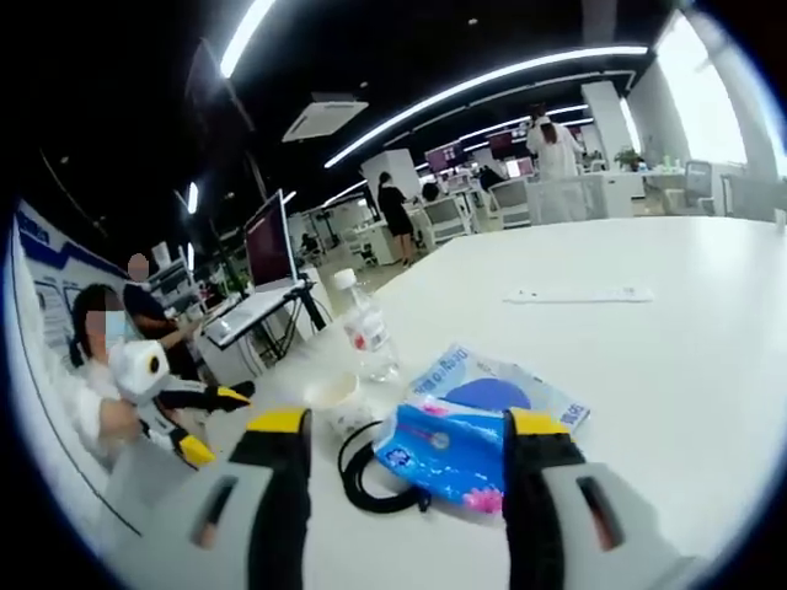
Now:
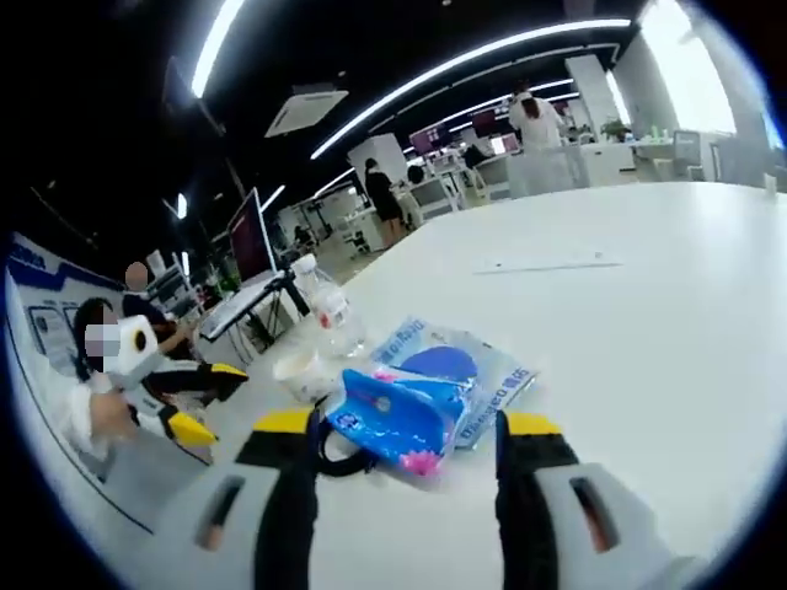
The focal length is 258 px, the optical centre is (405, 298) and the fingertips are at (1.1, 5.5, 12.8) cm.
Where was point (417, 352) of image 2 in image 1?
[463, 382]
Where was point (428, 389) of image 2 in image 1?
[488, 425]
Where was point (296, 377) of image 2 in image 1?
[334, 408]
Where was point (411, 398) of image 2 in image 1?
[475, 436]
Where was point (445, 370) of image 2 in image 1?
[497, 403]
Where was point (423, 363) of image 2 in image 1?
[471, 394]
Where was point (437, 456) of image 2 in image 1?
[501, 494]
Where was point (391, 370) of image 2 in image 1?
[441, 402]
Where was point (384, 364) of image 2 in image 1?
[429, 394]
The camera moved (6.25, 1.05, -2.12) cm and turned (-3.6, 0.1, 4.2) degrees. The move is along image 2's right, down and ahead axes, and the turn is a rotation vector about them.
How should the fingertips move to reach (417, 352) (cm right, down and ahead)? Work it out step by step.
In image 1: (463, 382)
Lens distortion: small
Without the rotation = (463, 382) rotated by (3.6, -0.1, -4.2) degrees = (467, 360)
Parallax in x = 467 - 417 = 50 px
Pixels from centre = 467 - 405 = 62 px
Depth = (focal length * move right - pixels from centre * move ahead) / parallax = (258 * 6.25 - 62 * (-2.12)) / 50 = (1612.5 - (-131.44)) / 50 = 1743.94 / 50 = 34.9 cm
Right of the camera = (x - centre x) * depth / focal length = (417 - 405) * 34.9 / 258 = 1.6 cm
Down from the camera = (y - centre y) * depth / focal length = (352 - 298) * 34.9 / 258 = 7.3 cm
Offset = (right, down, depth) - fingertips = (1.6, 7.3, 34.9) - (1.1, 5.5, 12.8) = (0.5, 1.8, 22.1) cm
Is that point where the fingertips would close? no
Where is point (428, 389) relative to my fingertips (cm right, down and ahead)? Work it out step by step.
In image 1: (488, 425)
Lens distortion: too large to triangulate
Depth ≈ 23.2 cm
Right of the camera ≈ 2.2 cm
Down from the camera ≈ 8.5 cm
Offset = (right, down, depth) - fingertips = (2.2, 8.5, 23.2) - (1.1, 5.5, 12.8) = (1.1, 3.0, 10.4) cm
Is that point where the fingertips would close? no
